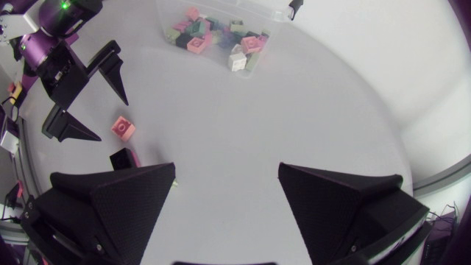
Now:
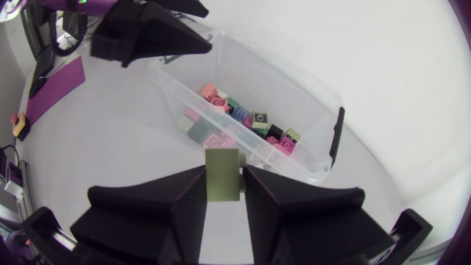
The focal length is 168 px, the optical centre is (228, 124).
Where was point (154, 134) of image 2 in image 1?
[146, 50]
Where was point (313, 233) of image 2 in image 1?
on the gripper
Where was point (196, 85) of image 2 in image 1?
[181, 7]
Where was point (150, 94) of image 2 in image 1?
[141, 28]
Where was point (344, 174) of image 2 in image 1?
[326, 77]
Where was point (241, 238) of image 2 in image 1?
[233, 119]
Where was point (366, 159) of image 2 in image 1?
[348, 72]
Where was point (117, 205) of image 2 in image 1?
on the gripper
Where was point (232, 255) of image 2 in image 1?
[226, 137]
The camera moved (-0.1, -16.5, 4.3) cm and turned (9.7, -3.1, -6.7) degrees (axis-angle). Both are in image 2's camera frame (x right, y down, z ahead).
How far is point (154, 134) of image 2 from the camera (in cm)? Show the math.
Match in image 1: (146, 50)
Lens distortion: too large to triangulate
Depth by eye: about 34.7 cm
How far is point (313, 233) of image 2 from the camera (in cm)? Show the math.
Match in image 1: it moves with the camera, so can't triangulate
Depth by eye: about 3.4 cm
